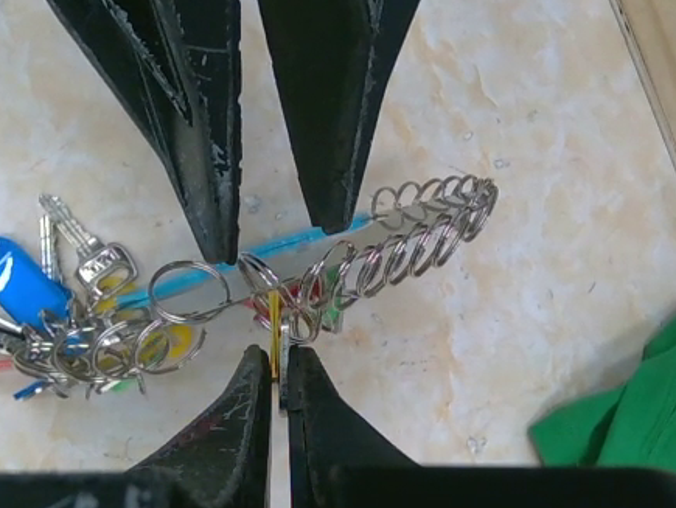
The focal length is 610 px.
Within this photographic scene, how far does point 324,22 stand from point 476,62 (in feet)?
0.77

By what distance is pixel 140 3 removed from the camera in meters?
0.12

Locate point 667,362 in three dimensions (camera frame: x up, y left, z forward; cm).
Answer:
(-5.7, -17.3, 32.6)

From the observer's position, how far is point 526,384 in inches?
13.29

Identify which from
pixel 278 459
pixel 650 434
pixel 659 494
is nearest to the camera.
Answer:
pixel 659 494

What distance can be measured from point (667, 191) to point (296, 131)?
320 millimetres

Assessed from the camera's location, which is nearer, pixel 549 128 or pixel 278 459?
pixel 278 459

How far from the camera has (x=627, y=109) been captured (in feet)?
1.27

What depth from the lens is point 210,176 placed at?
0.414 ft

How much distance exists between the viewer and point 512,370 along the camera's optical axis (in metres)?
0.34

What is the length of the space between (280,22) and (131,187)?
14.7 centimetres

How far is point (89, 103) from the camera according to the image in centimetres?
27.0

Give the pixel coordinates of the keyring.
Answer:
(415, 229)

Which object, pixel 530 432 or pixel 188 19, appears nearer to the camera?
pixel 188 19

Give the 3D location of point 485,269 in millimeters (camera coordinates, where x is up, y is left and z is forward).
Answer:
(-9, -80, 336)

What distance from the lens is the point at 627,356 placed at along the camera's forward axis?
1.199ft

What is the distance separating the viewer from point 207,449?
82 mm

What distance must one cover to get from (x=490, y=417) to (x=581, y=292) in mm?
94
